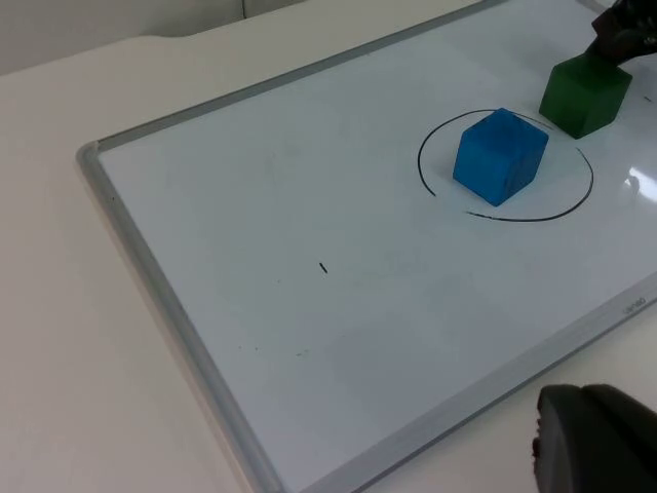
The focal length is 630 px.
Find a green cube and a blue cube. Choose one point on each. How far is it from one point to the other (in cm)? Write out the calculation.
Green cube: at (587, 87), depth ≈ 54.5 cm
Blue cube: at (503, 148), depth ≈ 49.1 cm
Offset across the image ≈ 10.6 cm
Depth offset = 54.5 - 49.1 = 5.4 cm
Total distance = sqrt(offset across the image^2 + depth offset^2) = sqrt(10.6^2 + 5.4^2) = 11.9 cm
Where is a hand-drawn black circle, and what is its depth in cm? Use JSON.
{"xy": [571, 210], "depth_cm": 52.1}
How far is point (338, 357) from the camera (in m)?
0.432
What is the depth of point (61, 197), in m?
0.536
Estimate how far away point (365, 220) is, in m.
0.514
